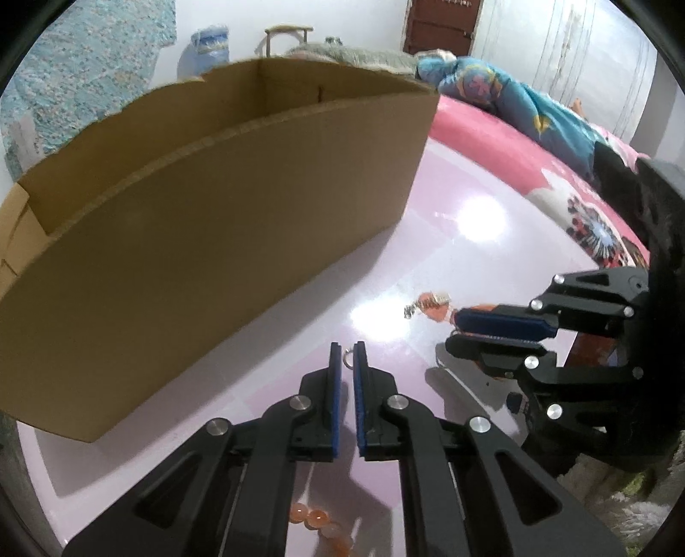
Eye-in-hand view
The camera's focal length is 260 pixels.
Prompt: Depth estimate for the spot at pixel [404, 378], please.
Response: roughly 14 cm

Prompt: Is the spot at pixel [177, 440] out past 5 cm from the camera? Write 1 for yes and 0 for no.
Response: 1

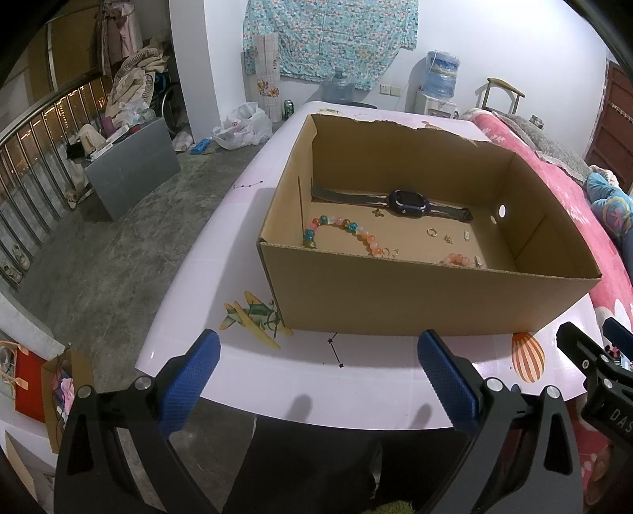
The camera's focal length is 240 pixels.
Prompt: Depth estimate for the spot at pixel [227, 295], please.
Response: roughly 23 cm

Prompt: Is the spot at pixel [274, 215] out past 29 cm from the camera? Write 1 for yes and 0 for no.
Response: 0

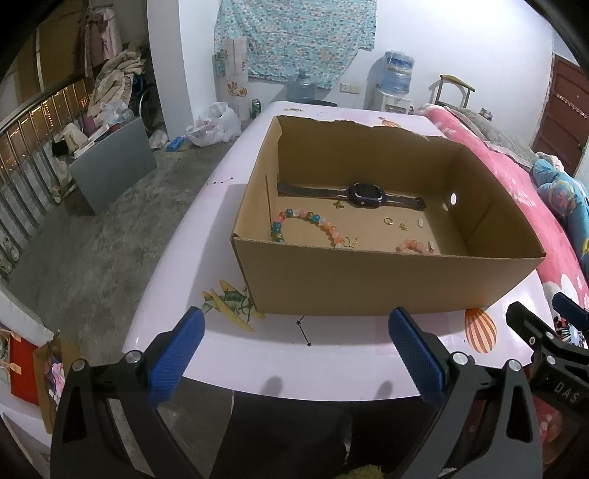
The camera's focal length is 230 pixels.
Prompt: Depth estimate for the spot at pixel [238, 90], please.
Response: roughly 149 cm

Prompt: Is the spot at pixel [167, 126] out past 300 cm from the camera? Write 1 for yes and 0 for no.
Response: 0

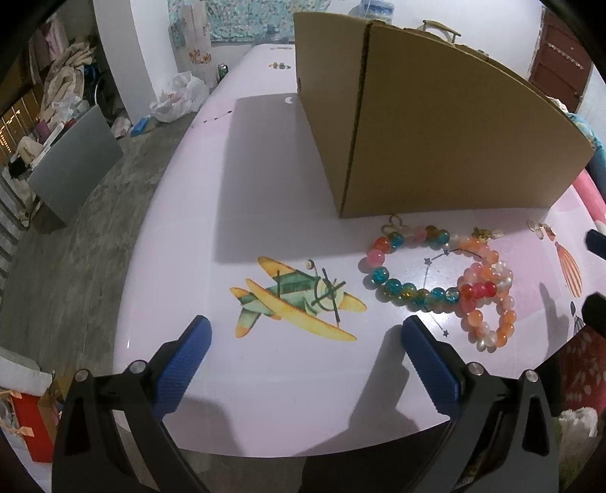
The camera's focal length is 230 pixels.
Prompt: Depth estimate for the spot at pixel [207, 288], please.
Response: roughly 12 cm

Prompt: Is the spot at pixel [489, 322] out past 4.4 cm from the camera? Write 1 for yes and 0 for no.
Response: 1

